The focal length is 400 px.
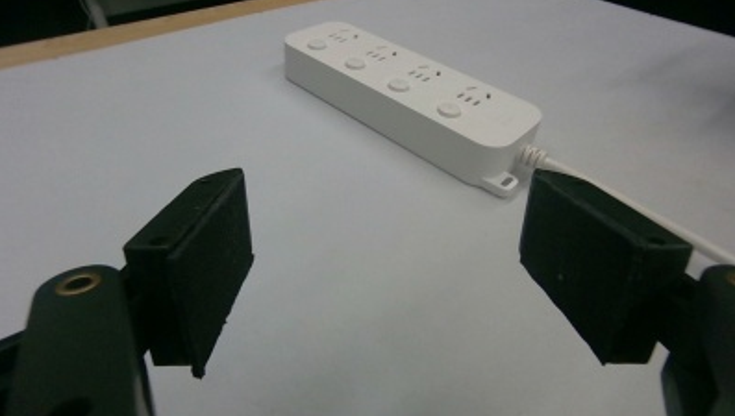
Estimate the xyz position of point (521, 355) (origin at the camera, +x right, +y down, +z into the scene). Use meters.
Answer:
(0.066, 0.064, 0.173)

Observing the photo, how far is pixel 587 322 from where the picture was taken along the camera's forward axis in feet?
0.278

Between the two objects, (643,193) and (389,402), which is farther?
(643,193)

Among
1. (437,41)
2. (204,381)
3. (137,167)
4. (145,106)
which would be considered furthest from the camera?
(437,41)

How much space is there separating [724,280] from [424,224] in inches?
6.23

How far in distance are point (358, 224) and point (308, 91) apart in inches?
5.83

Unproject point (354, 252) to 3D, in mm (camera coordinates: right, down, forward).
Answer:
(-7, 23, 208)

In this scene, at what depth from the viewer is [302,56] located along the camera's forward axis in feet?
1.002

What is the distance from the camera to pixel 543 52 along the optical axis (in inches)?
16.21

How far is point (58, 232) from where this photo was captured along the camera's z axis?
0.201m

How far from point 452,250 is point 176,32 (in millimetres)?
349

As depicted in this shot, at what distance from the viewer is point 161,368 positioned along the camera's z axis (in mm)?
156

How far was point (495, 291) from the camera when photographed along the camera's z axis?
197mm

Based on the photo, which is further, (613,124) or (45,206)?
(613,124)

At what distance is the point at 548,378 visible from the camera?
16.7cm

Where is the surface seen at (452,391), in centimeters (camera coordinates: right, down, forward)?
(3.4, 7.3, 16.0)

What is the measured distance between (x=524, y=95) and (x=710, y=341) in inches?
12.39

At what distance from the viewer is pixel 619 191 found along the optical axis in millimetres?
260

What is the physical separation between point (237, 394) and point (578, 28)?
1.683 ft

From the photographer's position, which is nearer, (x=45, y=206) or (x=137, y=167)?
(x=45, y=206)

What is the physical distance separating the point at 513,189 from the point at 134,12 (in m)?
1.909

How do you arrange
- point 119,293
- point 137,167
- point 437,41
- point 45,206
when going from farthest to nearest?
point 437,41, point 137,167, point 45,206, point 119,293

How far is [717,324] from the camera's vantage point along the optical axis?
63mm
